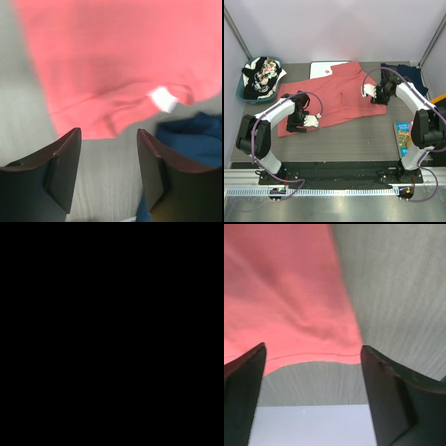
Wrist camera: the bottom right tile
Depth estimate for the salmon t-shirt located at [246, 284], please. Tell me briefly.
It's roughly 15.3 cm from the lens.
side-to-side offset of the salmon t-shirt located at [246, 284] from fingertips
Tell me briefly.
5.1 cm to the left, approximately.
